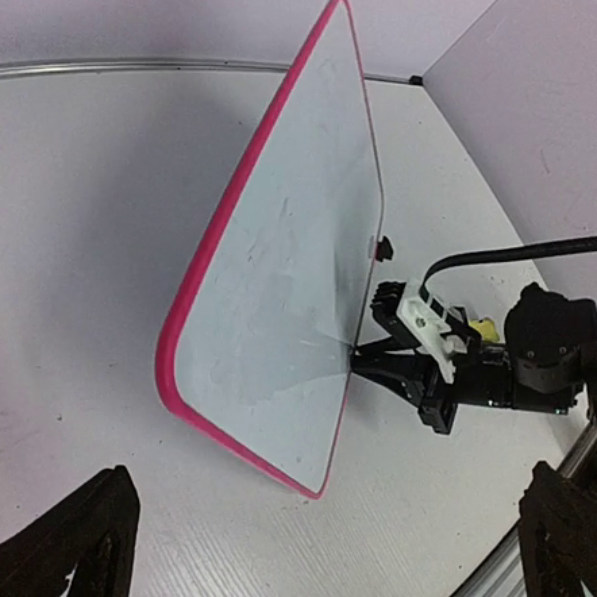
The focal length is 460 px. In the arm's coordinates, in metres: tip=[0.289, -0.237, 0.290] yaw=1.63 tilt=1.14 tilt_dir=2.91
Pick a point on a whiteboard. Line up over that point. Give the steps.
Whiteboard: pixel (289, 273)
Spot straight below the gripper: (131, 514)
Gap right in the picture: about 0.041 m
Gap up in the picture: about 0.139 m
Picture right, in the arm's axes = (cos(yaw), sin(yaw)) = (cos(1.63), sin(1.63)) = (-0.059, 0.998)
Picture up, in the arm's axes = (-sin(yaw), cos(yaw)) = (-0.998, -0.059)
Move = gap right * picture right + gap up * picture up = 0.041 * (-0.059, 0.998) + 0.139 * (-0.998, -0.059) = (-0.141, 0.033) m
Target = tip + move = (0.289, -0.237) + (-0.141, 0.033) = (0.148, -0.204) m
Length of the move = sqrt((-0.141)^2 + 0.033^2) = 0.145 m
Lined up before moving (within 0.02 m)? 0.145 >= 0.02, so no
